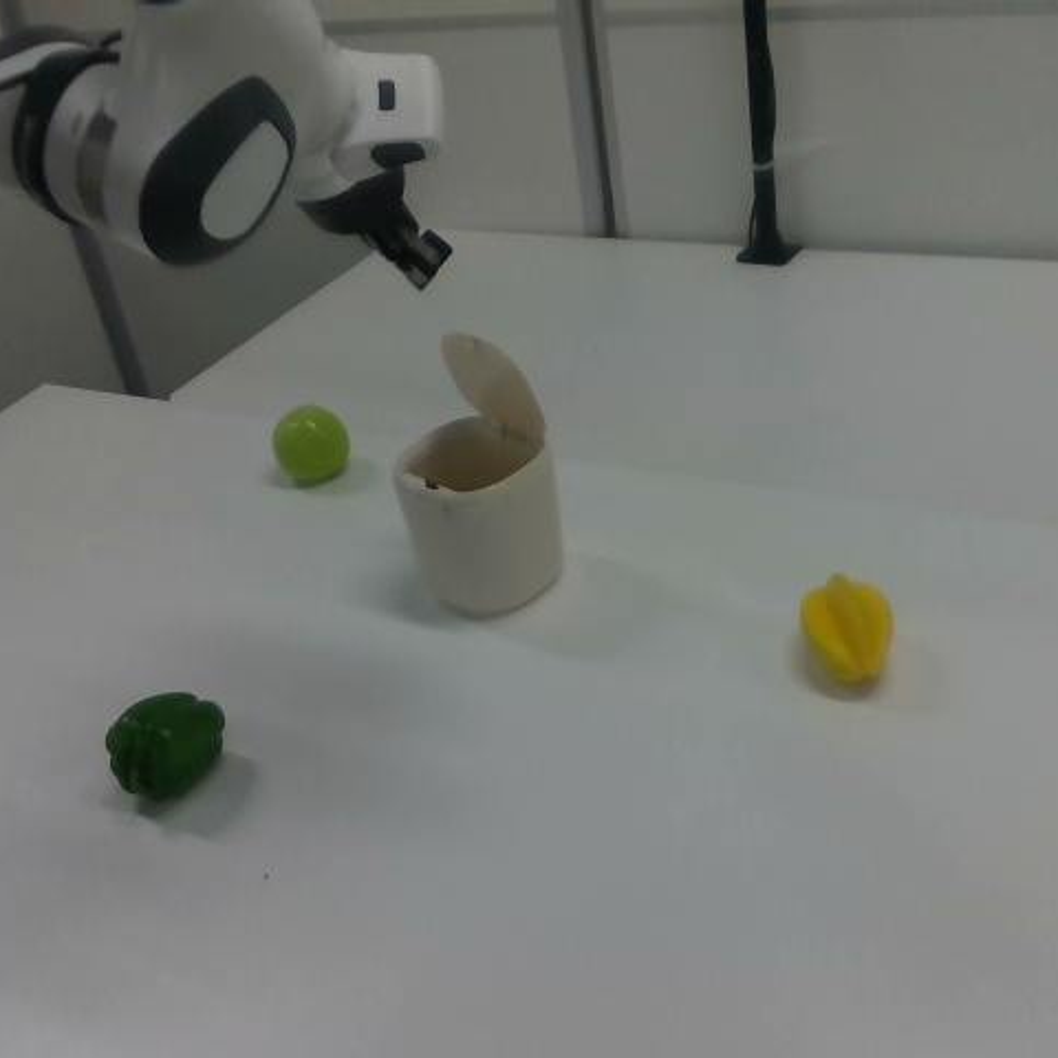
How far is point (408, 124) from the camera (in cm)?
82.3
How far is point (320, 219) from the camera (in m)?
0.896
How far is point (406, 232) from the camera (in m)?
0.928
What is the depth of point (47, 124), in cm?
74.0
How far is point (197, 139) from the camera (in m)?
0.720
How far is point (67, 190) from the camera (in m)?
0.749
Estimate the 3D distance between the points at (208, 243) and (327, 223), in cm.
16.0
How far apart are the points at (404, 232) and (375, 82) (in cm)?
12.0
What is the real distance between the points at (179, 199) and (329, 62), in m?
0.137
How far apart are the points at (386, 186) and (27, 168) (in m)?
0.228
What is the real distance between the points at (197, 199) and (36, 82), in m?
0.121
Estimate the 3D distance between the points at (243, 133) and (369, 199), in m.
0.160
